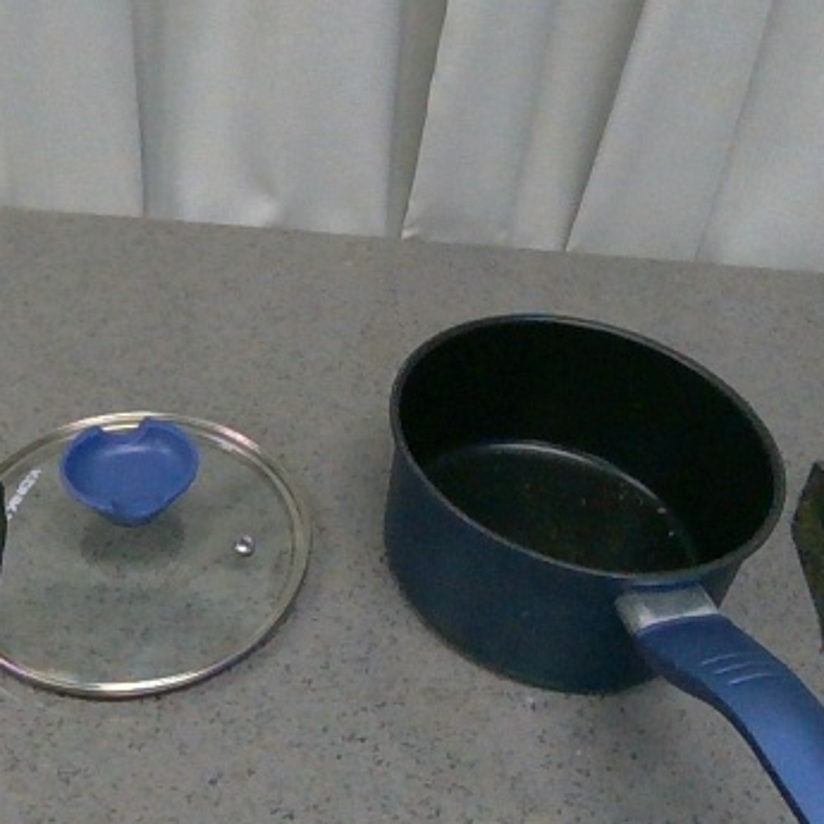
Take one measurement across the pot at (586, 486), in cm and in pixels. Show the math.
Real span ≈ 13.6 cm
Opposite edges: (609, 691), (763, 427)
Span in pixels = √((763 - 609)² + (691 - 427)²) = 306 px
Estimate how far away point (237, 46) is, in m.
0.656
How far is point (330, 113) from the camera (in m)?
0.668
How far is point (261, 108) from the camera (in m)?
0.679
